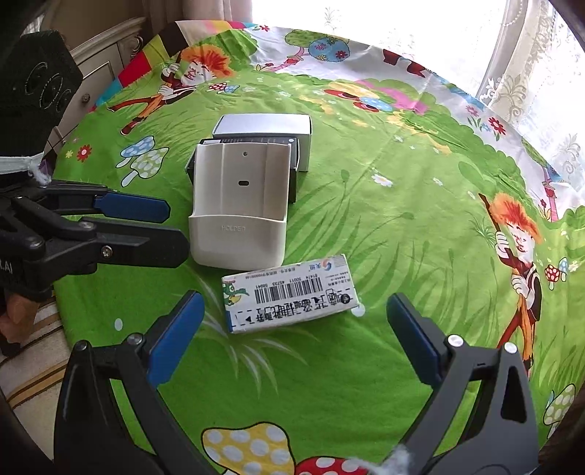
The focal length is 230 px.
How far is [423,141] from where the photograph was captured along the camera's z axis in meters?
0.25

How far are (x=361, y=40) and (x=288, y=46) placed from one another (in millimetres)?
172

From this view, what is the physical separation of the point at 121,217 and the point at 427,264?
0.774 ft

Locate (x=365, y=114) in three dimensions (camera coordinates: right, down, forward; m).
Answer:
(0.097, -0.156, 0.277)

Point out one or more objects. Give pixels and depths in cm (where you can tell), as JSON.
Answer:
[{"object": "white medicine box", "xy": [289, 296], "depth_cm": 11.7}, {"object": "cream dresser", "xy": [106, 66]}]

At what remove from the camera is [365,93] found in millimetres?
324

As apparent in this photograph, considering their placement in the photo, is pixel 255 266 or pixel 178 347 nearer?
pixel 178 347

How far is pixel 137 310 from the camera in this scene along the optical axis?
0.13 m

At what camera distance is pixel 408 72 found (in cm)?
33.7

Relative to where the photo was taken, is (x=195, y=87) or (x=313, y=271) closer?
(x=313, y=271)

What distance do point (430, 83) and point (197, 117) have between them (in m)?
0.43

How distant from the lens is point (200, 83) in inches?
13.21

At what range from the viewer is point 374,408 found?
10.1cm

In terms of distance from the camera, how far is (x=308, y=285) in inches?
4.76

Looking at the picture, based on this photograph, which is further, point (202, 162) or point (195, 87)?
point (195, 87)

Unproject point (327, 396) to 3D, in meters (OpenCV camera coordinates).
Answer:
(0.019, 0.103, 0.107)

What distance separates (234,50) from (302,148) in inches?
15.21

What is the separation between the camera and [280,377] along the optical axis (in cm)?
11.3
